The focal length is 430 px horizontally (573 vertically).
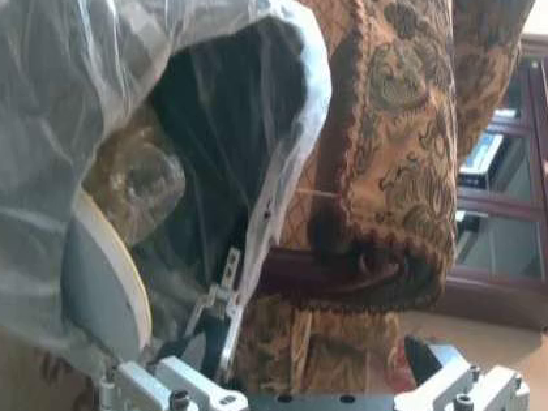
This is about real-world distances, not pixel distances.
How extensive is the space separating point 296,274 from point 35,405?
0.484 metres

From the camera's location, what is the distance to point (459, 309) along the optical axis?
2.626m

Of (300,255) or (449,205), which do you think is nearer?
(449,205)

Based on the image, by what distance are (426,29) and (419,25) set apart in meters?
0.011

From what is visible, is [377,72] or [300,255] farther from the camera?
[300,255]

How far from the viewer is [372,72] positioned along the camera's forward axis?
0.544 m

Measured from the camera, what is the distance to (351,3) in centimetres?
59.2

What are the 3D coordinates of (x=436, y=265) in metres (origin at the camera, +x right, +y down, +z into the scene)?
(0.210, 0.058, 0.542)

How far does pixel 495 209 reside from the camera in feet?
8.369

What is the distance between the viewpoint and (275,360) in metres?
0.844

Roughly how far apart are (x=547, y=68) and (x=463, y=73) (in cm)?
246.5

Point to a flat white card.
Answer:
(112, 278)

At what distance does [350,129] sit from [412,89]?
10.6 cm

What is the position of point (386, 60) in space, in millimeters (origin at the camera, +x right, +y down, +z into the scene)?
(150, -144, 557)

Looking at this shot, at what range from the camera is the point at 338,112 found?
0.555 metres

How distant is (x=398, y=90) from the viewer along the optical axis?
550mm

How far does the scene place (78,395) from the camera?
0.867m

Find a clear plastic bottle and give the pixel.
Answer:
(131, 178)
